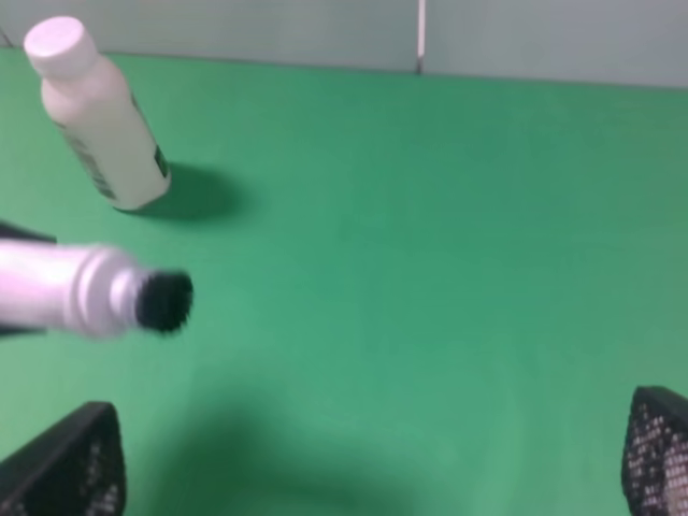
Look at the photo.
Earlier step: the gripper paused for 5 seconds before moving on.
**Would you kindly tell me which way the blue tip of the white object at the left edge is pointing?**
The tip of that white object is black rather than blue, and it points to the right.

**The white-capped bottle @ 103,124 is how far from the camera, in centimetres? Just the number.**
43.5

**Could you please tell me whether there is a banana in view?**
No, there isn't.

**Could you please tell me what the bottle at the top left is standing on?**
The bottle at the top left is standing on a green surface.

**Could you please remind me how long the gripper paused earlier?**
5 seconds

